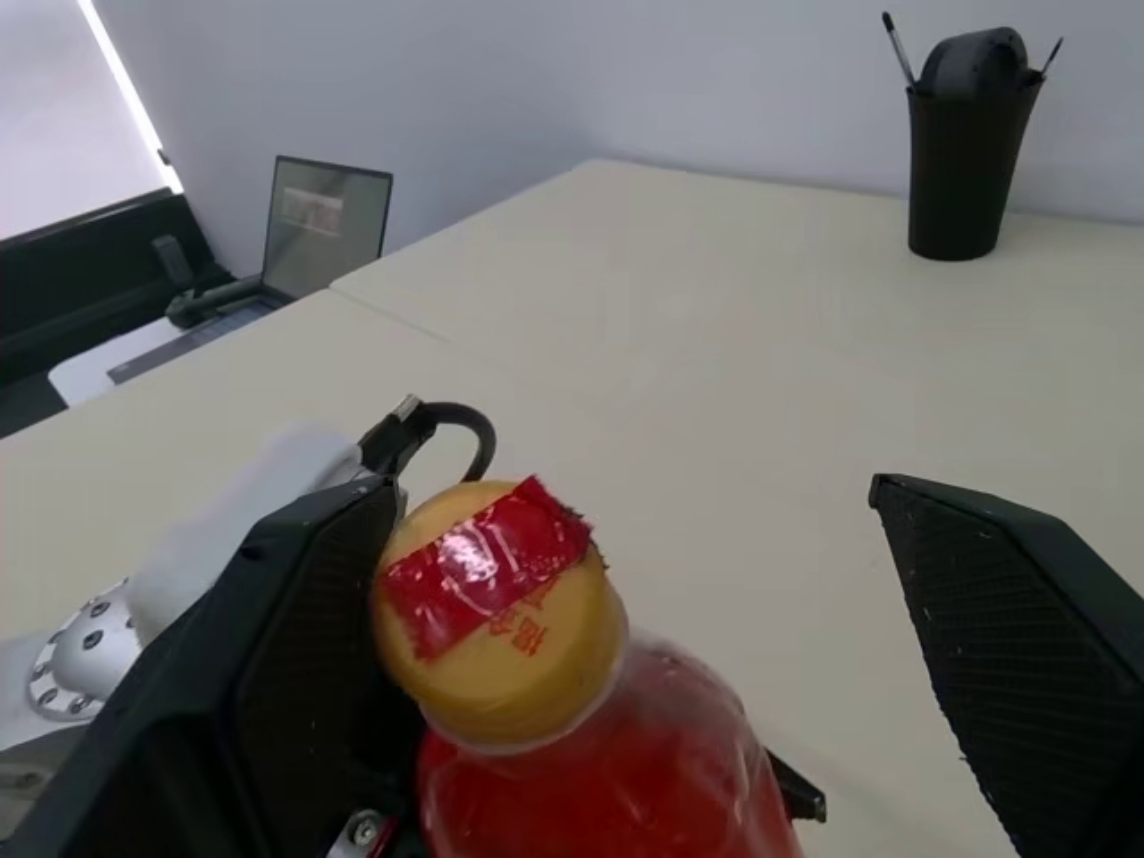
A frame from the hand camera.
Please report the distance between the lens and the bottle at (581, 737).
About 0.090 m
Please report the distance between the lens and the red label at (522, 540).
About 0.084 m
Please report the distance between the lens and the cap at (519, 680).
About 0.080 m
